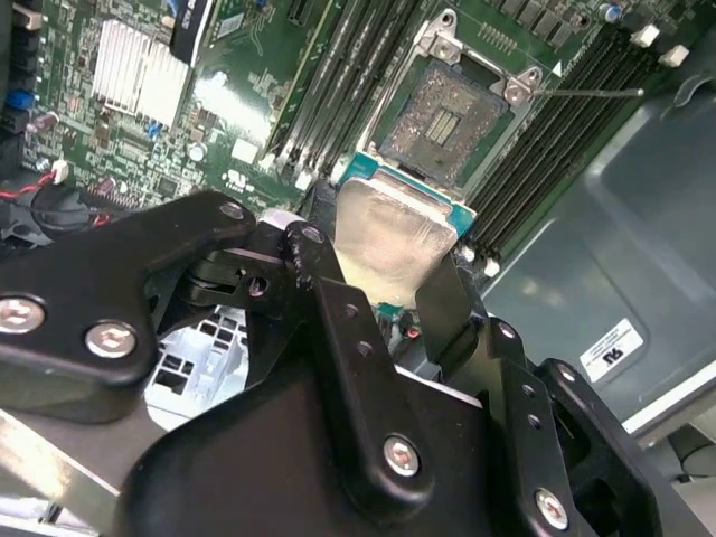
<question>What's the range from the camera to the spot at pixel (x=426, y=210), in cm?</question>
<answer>14.1</answer>
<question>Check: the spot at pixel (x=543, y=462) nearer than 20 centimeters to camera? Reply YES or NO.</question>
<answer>YES.</answer>
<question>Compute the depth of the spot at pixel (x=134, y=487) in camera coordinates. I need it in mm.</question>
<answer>51</answer>
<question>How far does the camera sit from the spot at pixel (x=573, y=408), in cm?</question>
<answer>10.2</answer>
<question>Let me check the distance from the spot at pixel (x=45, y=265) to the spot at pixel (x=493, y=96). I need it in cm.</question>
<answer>23.3</answer>
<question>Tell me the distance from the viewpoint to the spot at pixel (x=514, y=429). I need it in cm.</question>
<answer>8.0</answer>
